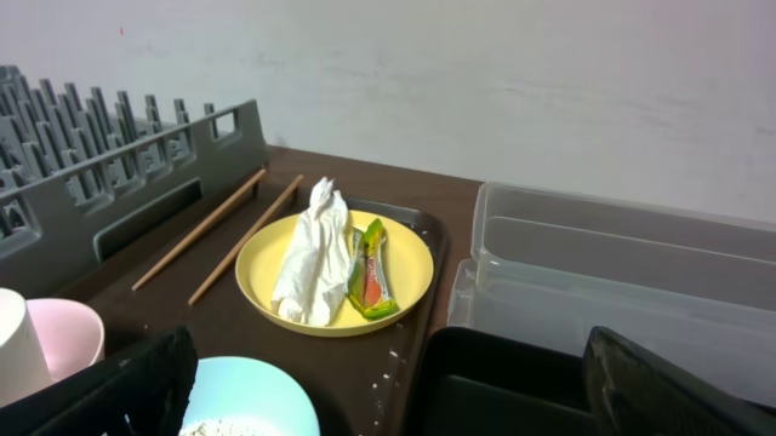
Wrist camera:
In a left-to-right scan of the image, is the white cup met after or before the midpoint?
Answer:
Before.
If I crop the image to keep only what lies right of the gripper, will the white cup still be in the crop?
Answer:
No.
